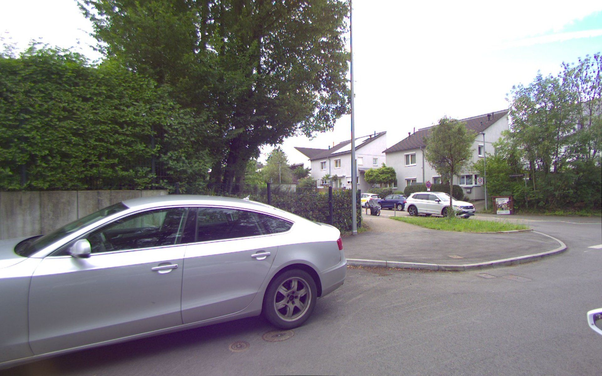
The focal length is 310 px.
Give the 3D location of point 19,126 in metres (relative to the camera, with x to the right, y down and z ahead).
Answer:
(-4.62, -1.00, 5.02)

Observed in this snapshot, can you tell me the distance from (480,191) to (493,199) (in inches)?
257

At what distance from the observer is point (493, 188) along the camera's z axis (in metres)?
25.0

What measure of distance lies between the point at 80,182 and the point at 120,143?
48.4 inches

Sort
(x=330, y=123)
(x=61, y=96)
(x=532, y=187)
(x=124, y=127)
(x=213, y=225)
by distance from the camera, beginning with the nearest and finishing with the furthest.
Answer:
(x=213, y=225)
(x=61, y=96)
(x=124, y=127)
(x=330, y=123)
(x=532, y=187)

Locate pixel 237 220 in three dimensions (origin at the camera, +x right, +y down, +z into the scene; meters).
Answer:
(-0.95, 0.41, 4.43)

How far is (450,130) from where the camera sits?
15891 mm

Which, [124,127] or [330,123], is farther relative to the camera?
[330,123]

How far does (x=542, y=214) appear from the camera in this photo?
828 inches

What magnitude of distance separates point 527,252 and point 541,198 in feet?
67.5

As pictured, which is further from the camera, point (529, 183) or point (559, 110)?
point (529, 183)

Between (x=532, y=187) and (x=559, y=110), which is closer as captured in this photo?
(x=559, y=110)

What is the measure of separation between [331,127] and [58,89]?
34.0 ft

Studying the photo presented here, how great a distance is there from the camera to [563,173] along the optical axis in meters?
21.6

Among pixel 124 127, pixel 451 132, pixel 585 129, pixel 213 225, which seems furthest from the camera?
pixel 585 129

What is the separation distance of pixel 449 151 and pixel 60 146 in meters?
16.4

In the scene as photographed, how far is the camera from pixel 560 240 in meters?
9.50

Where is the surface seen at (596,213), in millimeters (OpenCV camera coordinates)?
(20146, 1527, 21239)

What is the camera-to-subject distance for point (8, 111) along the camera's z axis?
5390mm

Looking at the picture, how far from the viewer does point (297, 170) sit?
1975 inches

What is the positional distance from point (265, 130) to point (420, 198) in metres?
14.3

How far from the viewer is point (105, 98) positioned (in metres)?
5.81

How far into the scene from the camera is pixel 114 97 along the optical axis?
596 centimetres
